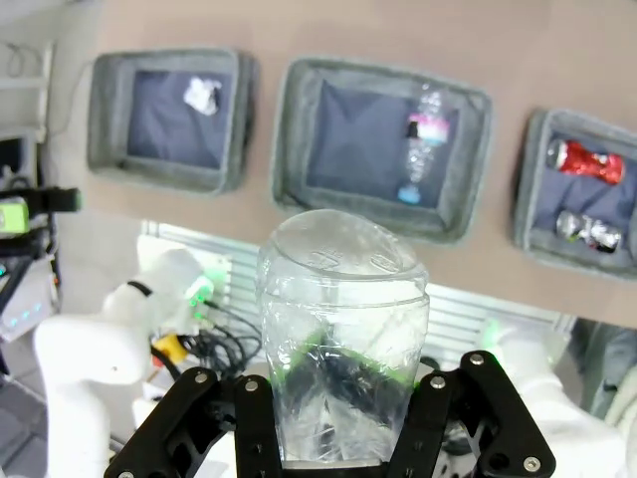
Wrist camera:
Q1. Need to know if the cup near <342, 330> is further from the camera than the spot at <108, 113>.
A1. No

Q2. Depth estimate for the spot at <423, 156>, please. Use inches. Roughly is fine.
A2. 19in

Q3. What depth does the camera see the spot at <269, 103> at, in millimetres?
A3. 536mm

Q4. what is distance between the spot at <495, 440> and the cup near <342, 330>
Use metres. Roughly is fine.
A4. 0.06m

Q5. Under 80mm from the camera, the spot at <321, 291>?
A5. No

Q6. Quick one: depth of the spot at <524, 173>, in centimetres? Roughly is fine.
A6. 46cm

